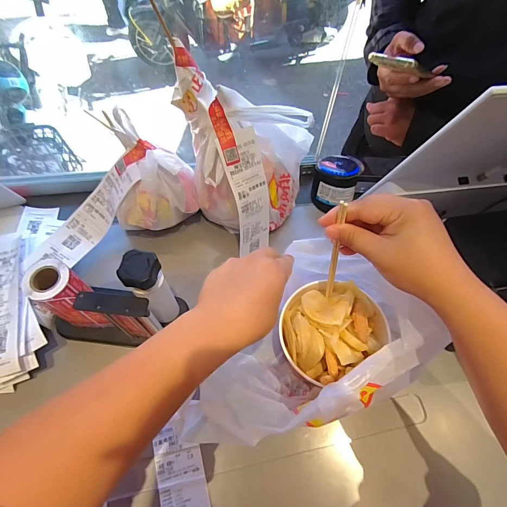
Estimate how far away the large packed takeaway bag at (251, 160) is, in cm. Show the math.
Endpoints: (175, 40), (245, 254)
Actual span ≈ 31.9 cm
Span in the image = √((245 − 175)² + (254 − 40)²) = 225 px
Focal length ≈ 330 px
Depth = focal length × actual span ÷ span in the image = 330 × 31.9 ÷ 225 = 46.8 cm
